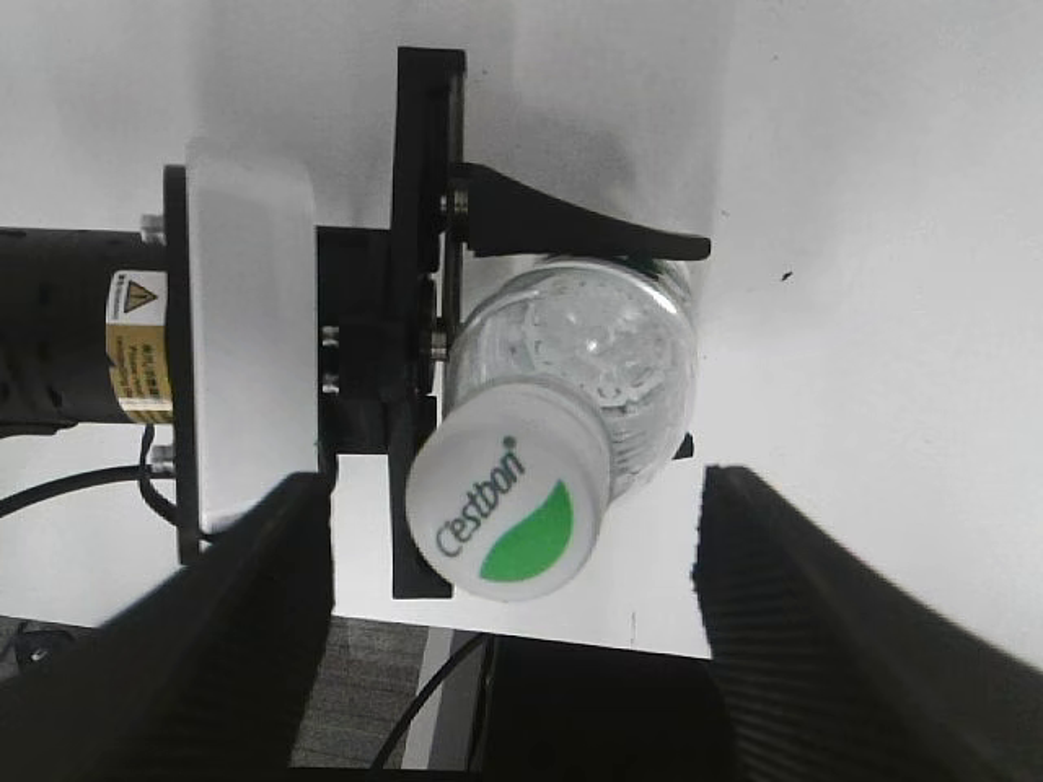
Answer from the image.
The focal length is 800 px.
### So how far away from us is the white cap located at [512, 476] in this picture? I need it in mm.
119 mm

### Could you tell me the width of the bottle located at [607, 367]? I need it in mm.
55 mm

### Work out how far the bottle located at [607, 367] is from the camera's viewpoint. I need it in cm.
17.6 cm

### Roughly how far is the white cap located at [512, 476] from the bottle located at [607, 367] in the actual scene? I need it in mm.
62 mm

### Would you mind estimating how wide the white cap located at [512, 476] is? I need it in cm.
2.9 cm

